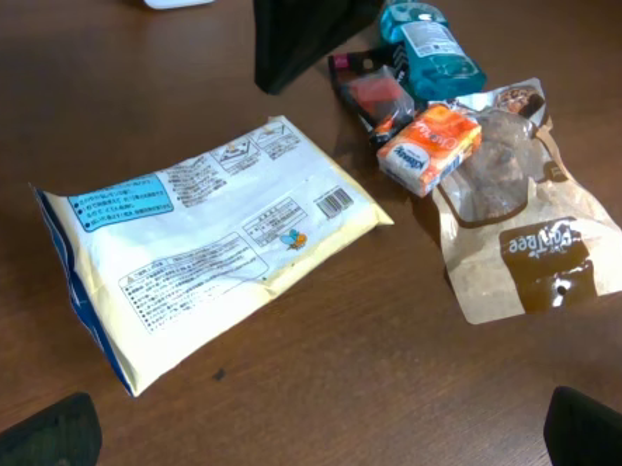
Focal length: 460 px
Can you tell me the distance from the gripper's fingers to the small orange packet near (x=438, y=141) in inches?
12.7 inches
